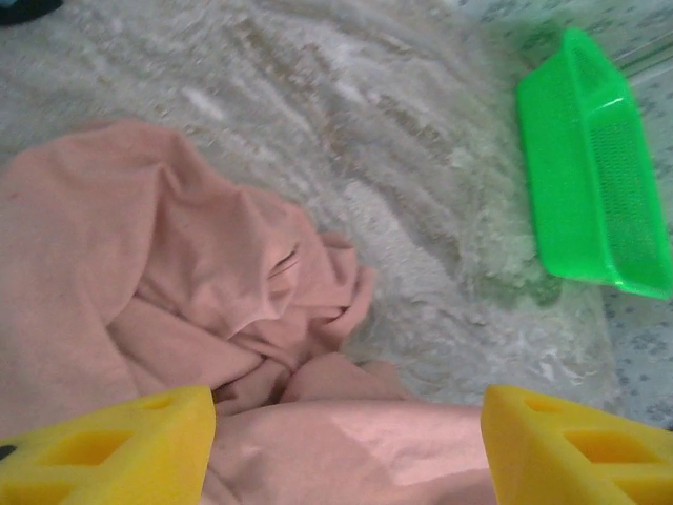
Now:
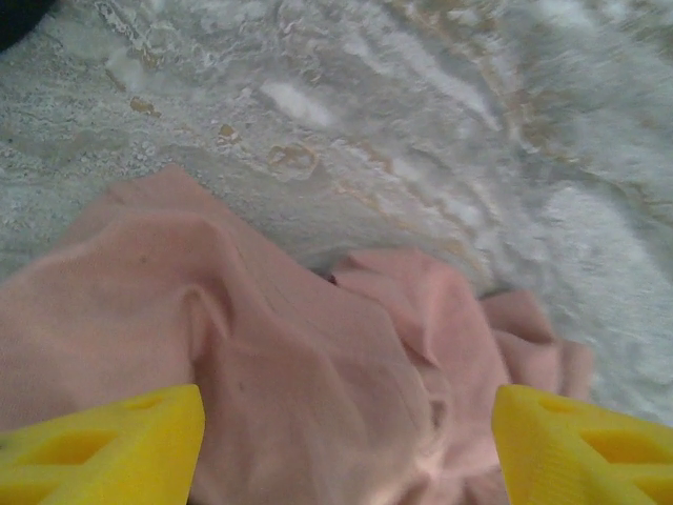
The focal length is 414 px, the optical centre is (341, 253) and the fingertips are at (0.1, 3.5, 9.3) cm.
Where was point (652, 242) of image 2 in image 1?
[401, 220]
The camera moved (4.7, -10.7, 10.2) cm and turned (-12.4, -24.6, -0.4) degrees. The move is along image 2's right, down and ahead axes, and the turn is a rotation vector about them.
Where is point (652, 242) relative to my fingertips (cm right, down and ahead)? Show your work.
In image 1: (401, 220)
Lens distortion: small
With the camera's turn undone = (401, 220) rotated by (12.4, 24.6, 0.4) degrees = (618, 111)
Parallax in y = 111 - 242 = -131 px
Pixels from centre = 111 - 253 = -142 px
Depth = (focal length * move down - pixels from centre * move ahead) / parallax = (414 * (-10.7) - (-142) * 10.2) / (-131) = (-4429.8 - (-1448.4)) / (-131) = -2981.4 / (-131) = 22.8 cm
Right of the camera ~ 17.4 cm
Down from the camera ~ -0.6 cm
From the fingertips = (right, down, depth) - fingertips = (17.4, -0.6, 22.8) - (0.1, 3.5, 9.3) = (17.3, -4.1, 13.5) cm
Would the fingertips close on that exact spot? no
